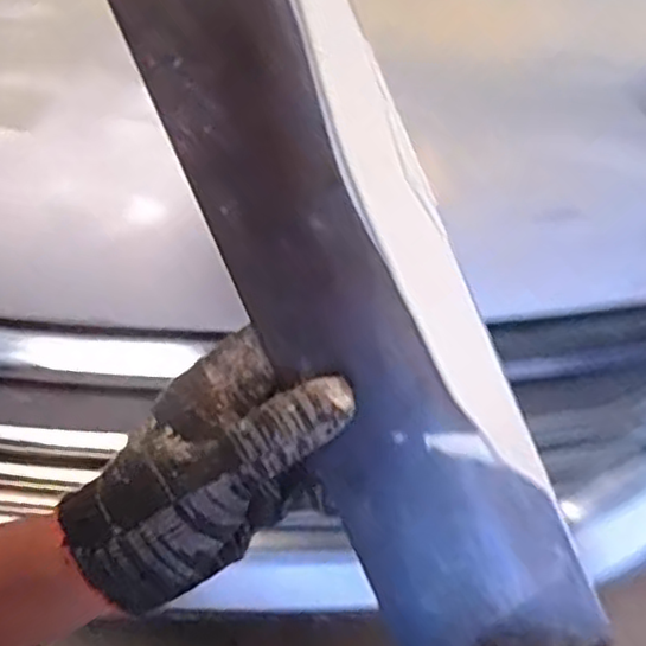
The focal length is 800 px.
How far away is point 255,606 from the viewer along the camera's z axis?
83.2 cm

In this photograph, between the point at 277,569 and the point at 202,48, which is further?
the point at 277,569

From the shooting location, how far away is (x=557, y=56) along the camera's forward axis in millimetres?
640

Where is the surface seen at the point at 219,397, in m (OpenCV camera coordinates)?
(-0.044, 0.031, 0.338)

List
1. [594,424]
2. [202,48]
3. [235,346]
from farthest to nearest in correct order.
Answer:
[594,424], [235,346], [202,48]

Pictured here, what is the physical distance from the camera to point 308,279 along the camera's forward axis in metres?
0.327

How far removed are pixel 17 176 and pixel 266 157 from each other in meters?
0.337

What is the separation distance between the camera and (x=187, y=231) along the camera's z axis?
59.0 centimetres

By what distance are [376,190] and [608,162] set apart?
0.413 meters

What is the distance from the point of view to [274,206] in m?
0.317

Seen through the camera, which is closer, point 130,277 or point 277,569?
point 130,277

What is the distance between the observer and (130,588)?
0.335 metres

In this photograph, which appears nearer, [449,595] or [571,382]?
[449,595]

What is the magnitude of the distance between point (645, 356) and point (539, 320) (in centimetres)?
11.6

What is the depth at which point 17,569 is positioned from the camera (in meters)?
0.329

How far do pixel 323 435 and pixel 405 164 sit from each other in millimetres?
114

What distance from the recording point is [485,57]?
622 mm

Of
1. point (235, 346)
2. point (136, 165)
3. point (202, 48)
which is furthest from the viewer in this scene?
point (136, 165)

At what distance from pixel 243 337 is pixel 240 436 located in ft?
0.141

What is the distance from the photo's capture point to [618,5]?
0.654 m

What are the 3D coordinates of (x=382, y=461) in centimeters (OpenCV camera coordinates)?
(2.4, 5.7, 34.5)

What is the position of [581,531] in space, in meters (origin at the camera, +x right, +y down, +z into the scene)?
(0.263, 0.212, 0.871)

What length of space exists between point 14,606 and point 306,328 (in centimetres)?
16.7
